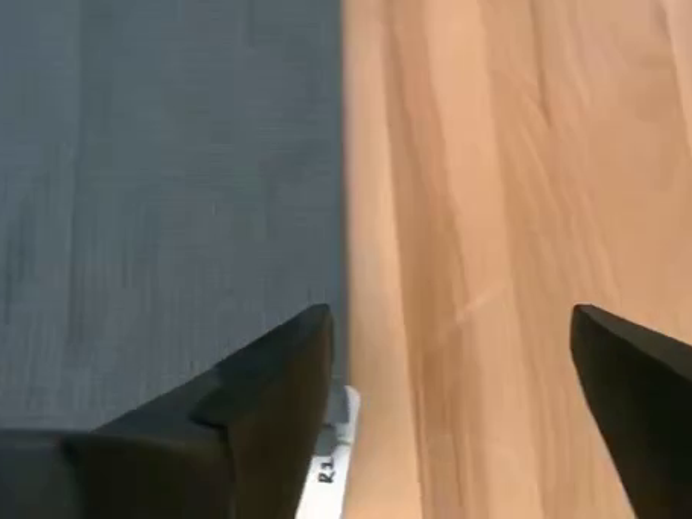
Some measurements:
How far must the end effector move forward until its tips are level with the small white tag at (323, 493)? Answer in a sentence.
The approach depth from the fingertips to the small white tag at (323, 493) is about 3.9 centimetres.
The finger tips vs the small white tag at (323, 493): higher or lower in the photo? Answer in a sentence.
In the photo, the finger tips appear higher than the small white tag at (323, 493).
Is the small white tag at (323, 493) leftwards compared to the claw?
yes
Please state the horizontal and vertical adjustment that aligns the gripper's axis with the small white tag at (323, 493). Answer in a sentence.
Move the gripper 4.0 centimetres to the left and 8.7 centimetres down.
